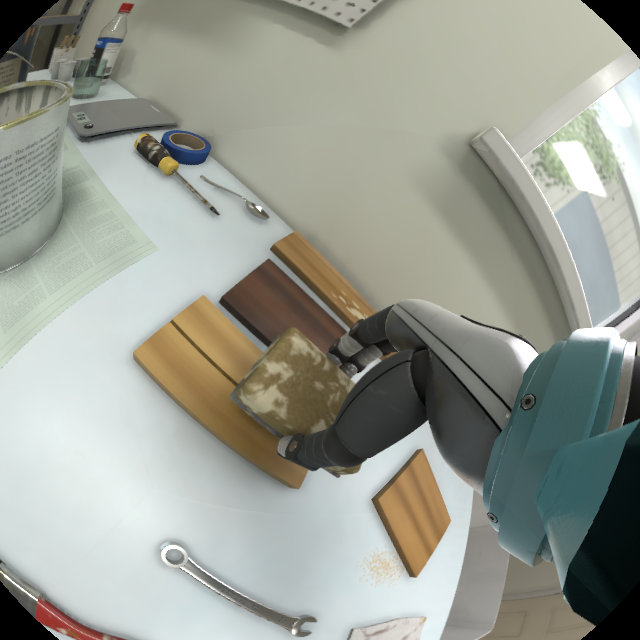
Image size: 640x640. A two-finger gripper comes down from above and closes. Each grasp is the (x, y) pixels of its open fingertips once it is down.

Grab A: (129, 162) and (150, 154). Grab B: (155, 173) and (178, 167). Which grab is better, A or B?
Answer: B

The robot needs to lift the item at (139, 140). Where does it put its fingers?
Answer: [[160, 179], [181, 170]]

